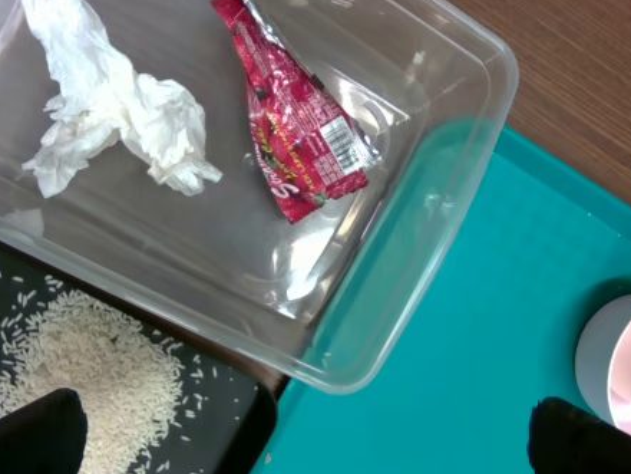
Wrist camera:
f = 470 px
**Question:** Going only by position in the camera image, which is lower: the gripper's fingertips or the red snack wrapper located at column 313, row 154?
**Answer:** the gripper's fingertips

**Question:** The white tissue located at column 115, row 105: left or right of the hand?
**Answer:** left

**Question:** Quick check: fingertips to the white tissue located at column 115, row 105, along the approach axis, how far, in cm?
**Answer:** 17.6

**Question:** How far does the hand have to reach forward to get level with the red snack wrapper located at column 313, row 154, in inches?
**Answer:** 8.2

